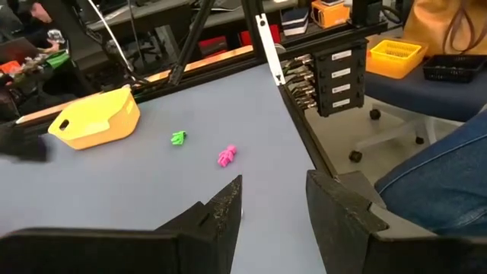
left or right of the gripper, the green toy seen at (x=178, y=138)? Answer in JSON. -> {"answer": "left"}
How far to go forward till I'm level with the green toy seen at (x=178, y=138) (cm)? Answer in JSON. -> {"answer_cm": 28.7}
